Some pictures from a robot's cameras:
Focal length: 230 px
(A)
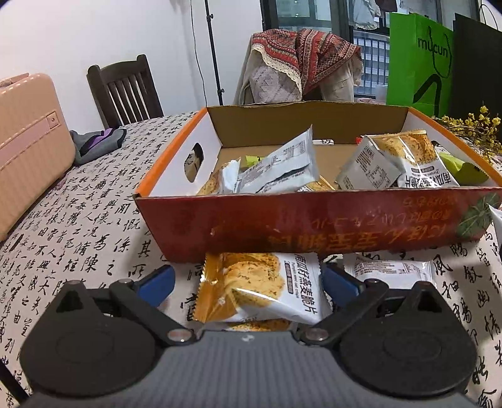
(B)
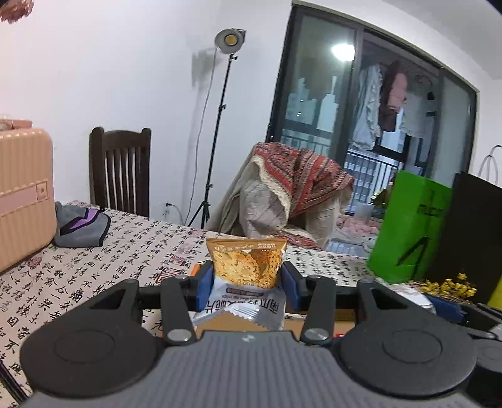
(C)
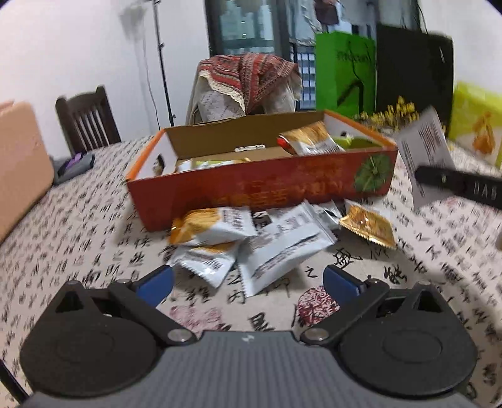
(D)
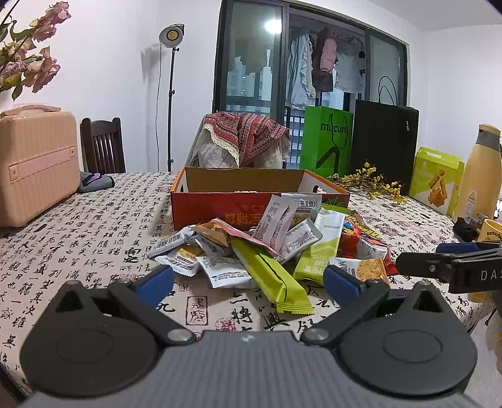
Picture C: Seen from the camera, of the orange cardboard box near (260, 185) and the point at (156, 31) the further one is the point at (156, 31).
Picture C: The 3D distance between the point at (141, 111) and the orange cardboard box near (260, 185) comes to 174.4 cm.
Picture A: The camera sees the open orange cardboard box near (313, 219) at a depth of 14.5 cm.
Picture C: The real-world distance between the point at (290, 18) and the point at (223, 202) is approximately 275.5 cm.
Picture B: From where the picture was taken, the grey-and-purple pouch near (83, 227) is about 43.4 cm away.
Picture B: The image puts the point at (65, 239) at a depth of 37.1 cm.
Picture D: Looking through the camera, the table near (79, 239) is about 32.7 cm away.
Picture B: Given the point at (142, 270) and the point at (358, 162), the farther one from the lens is the point at (358, 162).
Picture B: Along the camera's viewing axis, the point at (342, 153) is 186.0 cm out.
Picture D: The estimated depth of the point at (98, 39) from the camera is 72.5 cm.
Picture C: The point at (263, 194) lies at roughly 25.7 cm from the camera.
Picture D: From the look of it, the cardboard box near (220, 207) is 38.6 cm from the camera.
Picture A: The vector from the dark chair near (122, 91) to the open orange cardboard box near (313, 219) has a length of 95.3 cm.
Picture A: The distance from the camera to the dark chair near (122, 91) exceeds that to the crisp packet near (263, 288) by 63.1 cm.
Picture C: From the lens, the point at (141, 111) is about 158.3 cm away.
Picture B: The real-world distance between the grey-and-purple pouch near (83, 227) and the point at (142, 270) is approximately 19.9 cm.
